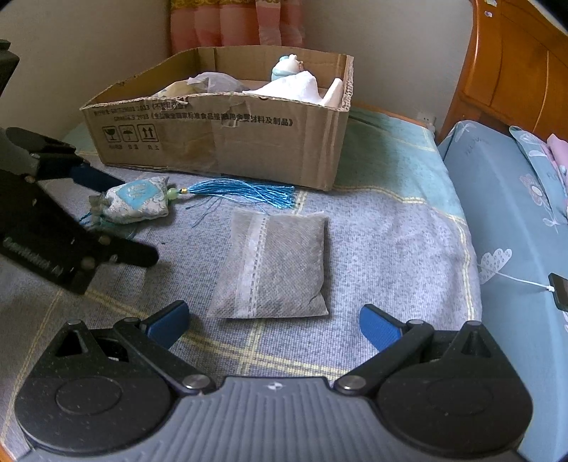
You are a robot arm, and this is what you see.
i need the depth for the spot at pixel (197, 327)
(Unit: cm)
~14.6 cm
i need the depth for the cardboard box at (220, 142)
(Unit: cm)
~19.6 cm
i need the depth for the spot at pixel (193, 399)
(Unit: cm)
~5.0 cm
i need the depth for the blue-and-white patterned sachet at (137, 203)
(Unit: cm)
~18.3 cm
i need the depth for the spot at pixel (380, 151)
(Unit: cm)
~26.1 cm
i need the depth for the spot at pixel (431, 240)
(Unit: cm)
~18.1 cm
